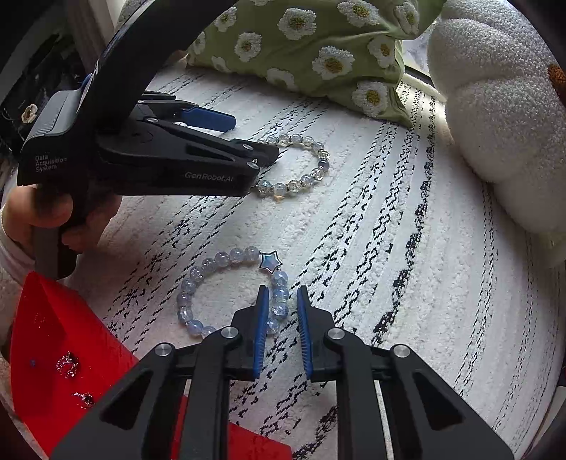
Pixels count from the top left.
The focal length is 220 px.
what depth is the spot at pixel column 315, row 277 at
Answer:
0.137 metres
Distance from camera to the spot at pixel column 313, row 342: does it exceed 0.04 metres? Write 1 for yes and 0 for no.
Answer:
1
Find the depth of the spot at pixel column 400, row 252.
Answer:
0.144 metres
Of the spot at pixel column 119, row 159 and the spot at pixel column 350, row 80, which lies nearer to the camera?
Answer:
The spot at pixel column 119, row 159
